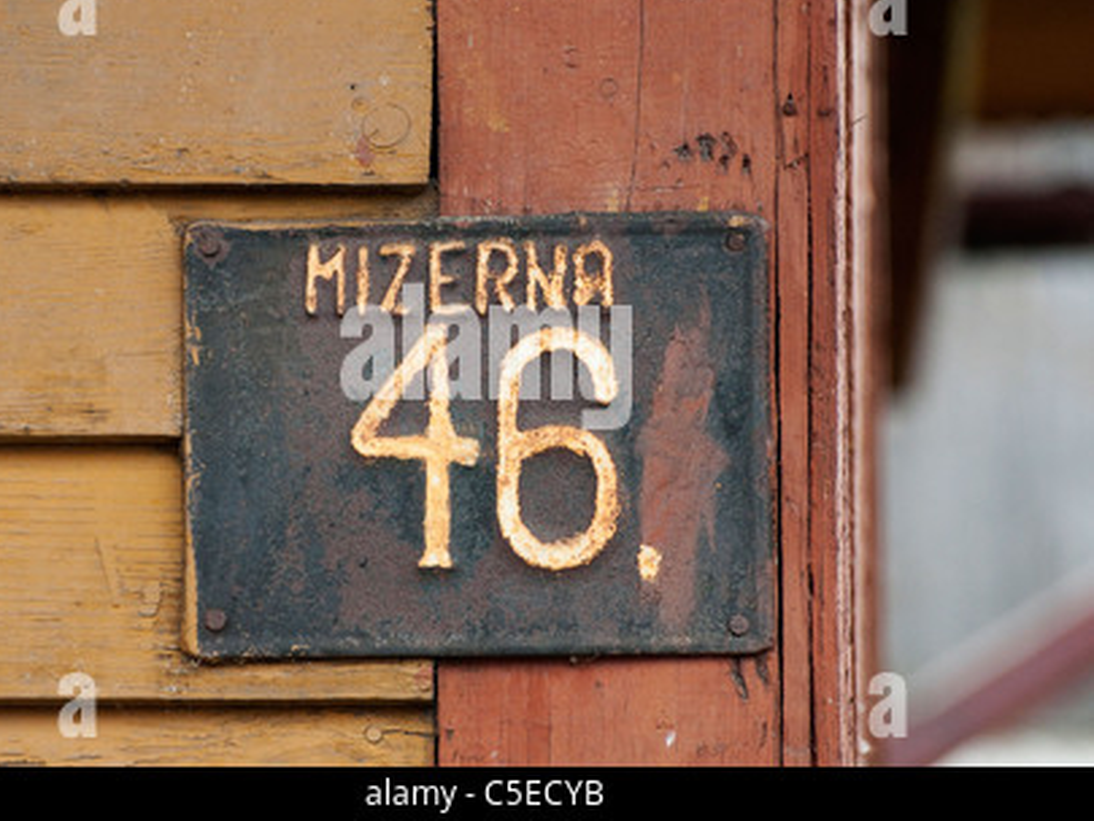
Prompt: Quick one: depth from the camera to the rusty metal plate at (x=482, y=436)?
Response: It's about 1028mm away.

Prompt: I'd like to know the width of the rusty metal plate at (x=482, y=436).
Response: Just about 260mm.

